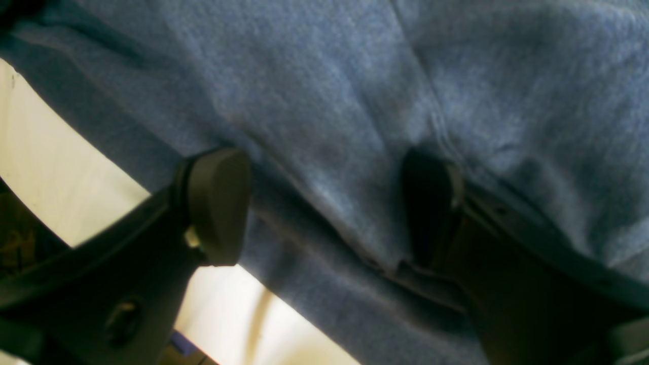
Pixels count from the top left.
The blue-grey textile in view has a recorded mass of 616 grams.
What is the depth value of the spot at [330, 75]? roughly 10.0 cm
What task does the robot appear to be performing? It appears to be handling or folding a piece of cloth.
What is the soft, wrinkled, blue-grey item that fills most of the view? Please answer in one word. Fabric
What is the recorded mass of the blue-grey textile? 616 grams
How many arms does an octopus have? Eight arms
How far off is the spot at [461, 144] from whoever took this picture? roughly 9.9 cm
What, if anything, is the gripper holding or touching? The gripper's dark fingers appear to be at the blue-grey cloth, with a fold of it between them.
